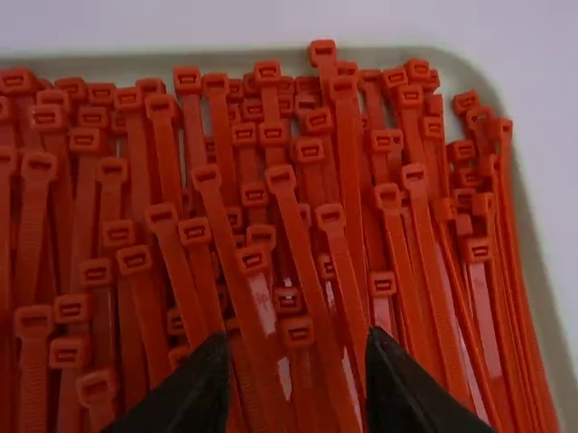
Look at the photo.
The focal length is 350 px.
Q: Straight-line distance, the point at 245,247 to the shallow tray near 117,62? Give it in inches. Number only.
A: 3.1
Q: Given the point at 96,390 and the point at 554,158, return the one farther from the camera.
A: point at 554,158
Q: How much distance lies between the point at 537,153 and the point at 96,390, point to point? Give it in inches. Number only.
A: 7.4
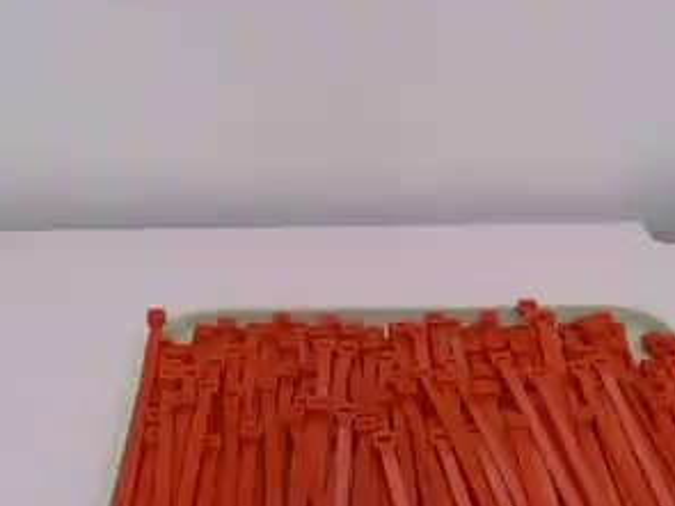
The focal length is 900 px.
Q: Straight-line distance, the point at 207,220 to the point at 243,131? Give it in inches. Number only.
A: 2.6
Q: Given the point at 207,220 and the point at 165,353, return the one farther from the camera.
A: point at 207,220
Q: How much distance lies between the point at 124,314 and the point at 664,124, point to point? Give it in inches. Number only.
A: 13.9
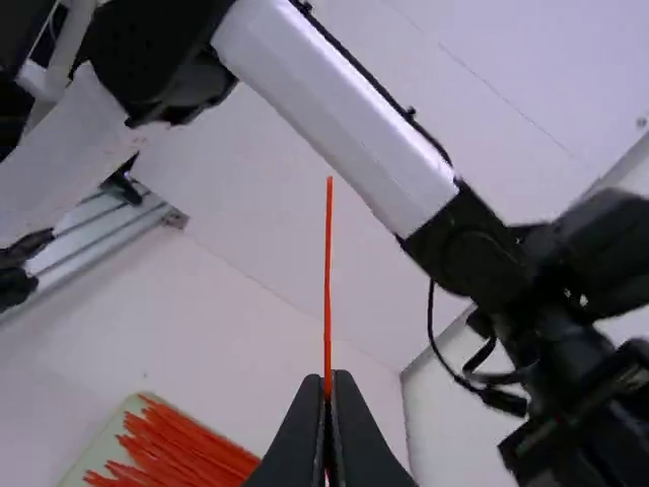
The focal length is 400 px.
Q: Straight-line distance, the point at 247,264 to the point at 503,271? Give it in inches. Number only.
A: 27.8
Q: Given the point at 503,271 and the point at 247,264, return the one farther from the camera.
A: point at 247,264
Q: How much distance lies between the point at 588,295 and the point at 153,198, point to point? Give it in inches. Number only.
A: 31.3
